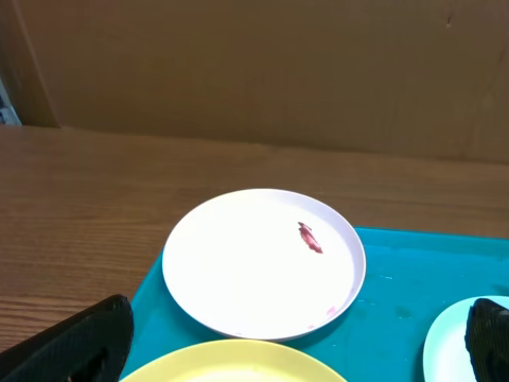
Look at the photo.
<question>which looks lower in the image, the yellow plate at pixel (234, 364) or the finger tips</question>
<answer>the yellow plate at pixel (234, 364)</answer>
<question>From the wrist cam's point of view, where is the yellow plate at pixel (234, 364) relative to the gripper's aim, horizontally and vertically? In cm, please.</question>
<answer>left by 4.5cm, down by 14.2cm</answer>
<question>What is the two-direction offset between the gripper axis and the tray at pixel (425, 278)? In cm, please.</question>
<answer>right by 12.5cm, down by 15.6cm</answer>
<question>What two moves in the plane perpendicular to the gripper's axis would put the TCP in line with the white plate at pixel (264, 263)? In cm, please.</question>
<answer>left by 3.5cm, down by 14.0cm</answer>
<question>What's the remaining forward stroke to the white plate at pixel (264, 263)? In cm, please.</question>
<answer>around 20.2cm</answer>
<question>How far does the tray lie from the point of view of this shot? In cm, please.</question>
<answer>around 34.2cm</answer>
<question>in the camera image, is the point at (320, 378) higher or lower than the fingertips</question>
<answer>lower</answer>
